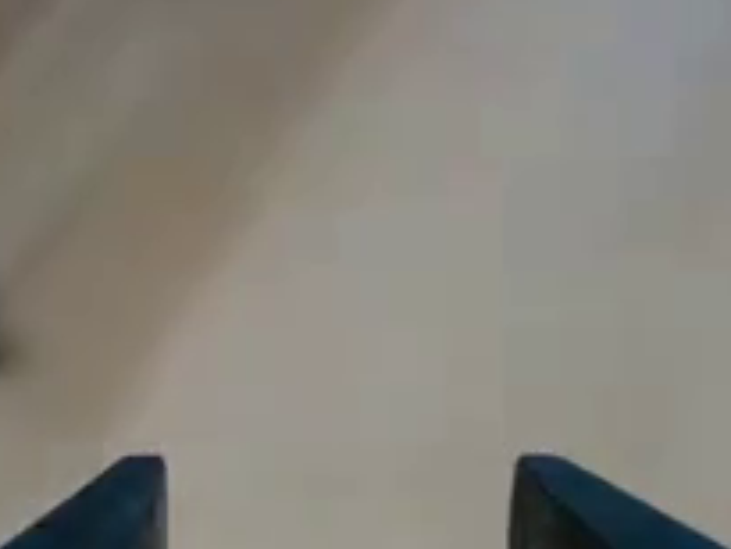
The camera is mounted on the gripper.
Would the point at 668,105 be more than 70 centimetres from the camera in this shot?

nope

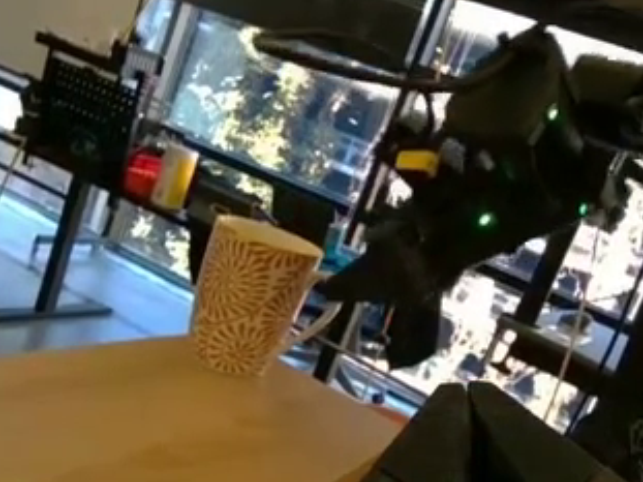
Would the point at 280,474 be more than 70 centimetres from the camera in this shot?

nope

